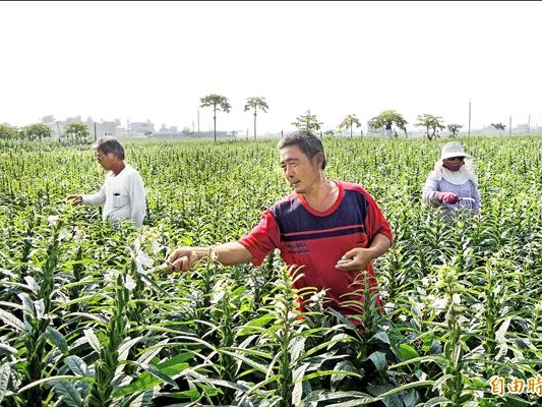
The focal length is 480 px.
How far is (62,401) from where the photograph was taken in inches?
57.4

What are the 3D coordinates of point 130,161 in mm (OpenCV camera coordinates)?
(-5020, -1510, 17314)

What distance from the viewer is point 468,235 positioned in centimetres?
446

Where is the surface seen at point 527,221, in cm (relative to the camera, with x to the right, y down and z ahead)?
(263, 18, 492)

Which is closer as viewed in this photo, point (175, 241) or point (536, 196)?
point (175, 241)

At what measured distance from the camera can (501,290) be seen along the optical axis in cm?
206

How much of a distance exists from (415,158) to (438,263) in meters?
10.3

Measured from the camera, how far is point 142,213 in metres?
4.66

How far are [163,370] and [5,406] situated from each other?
1.49 ft

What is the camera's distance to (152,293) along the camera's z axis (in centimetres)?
242

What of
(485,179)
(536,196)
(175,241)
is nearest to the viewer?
(175,241)

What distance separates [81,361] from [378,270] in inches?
92.0

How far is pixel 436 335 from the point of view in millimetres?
2029

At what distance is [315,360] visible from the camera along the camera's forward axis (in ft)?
5.28

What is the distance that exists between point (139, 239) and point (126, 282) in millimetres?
141

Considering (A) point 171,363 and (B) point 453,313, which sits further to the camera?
(A) point 171,363

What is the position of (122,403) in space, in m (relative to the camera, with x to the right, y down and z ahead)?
(-0.42, 0.57, 1.37)

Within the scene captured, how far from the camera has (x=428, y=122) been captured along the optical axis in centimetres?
5848

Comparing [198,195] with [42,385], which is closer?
[42,385]

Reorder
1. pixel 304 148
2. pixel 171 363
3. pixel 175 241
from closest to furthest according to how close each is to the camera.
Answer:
pixel 171 363
pixel 304 148
pixel 175 241

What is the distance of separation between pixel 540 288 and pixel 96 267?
2.76 meters

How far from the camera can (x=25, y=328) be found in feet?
5.26

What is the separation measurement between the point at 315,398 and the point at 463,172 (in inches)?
155
